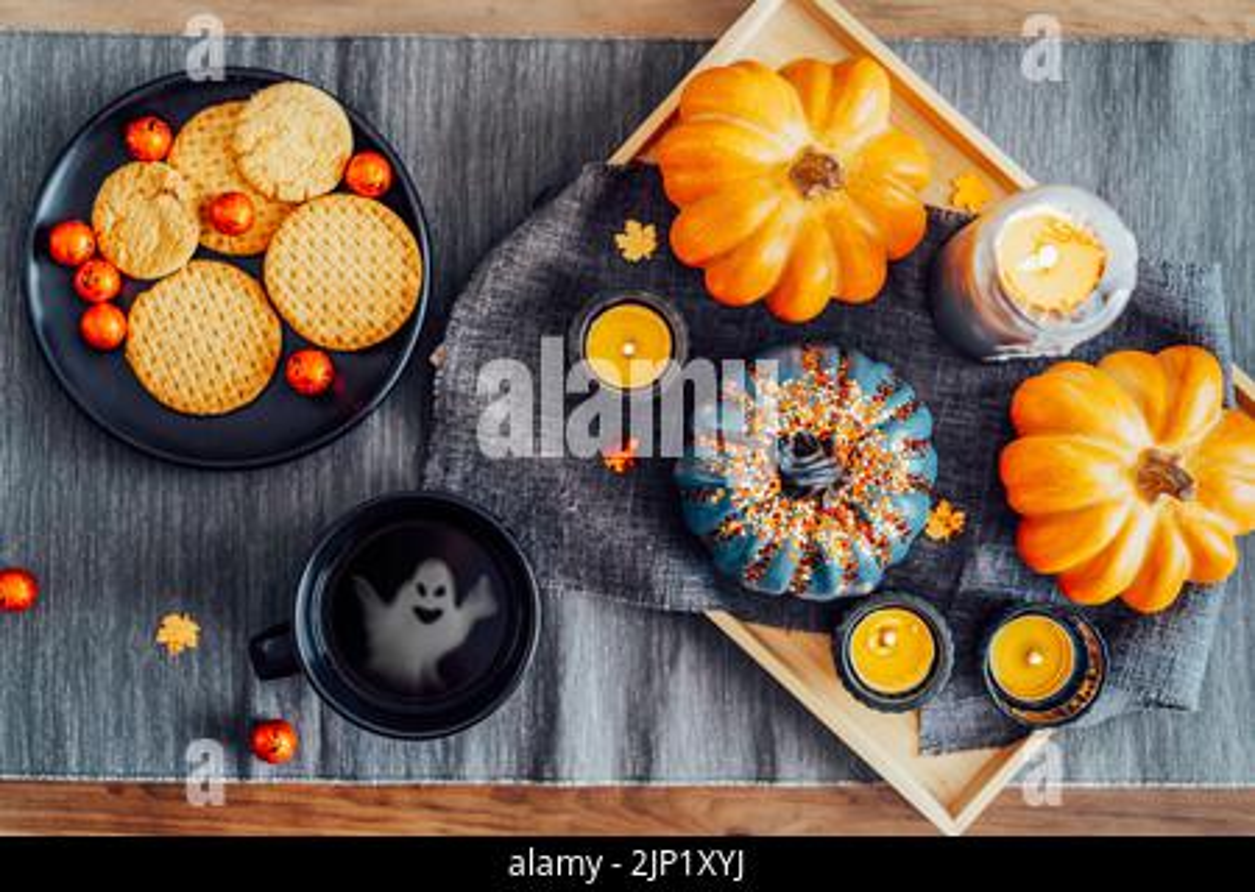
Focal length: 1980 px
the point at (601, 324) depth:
96.4 cm
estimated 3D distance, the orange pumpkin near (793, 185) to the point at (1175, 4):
28.1 cm
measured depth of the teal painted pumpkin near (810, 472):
90.8 cm
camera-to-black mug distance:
95.5 cm
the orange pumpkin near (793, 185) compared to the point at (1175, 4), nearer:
The orange pumpkin near (793, 185)
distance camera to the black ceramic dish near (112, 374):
98.3 cm
